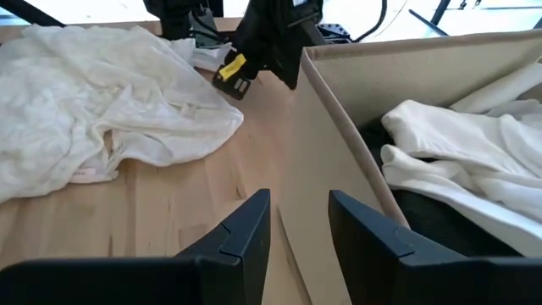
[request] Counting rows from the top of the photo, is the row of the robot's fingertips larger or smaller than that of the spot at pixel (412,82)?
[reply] The row number is larger for the robot's fingertips.
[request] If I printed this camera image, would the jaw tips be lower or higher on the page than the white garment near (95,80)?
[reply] In the camera image, the jaw tips appear lower than the white garment near (95,80).
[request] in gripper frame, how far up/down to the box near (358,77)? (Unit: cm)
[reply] Move the gripper 3.6 cm up.
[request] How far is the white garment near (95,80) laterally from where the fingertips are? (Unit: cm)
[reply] That's 25.3 cm left.
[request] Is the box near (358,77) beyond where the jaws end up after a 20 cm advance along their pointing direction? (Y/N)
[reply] N.
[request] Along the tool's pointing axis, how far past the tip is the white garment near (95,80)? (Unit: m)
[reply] Around 0.282 m forward.
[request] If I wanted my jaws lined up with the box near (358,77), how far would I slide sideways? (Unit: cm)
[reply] I'd say 5.4 cm right.
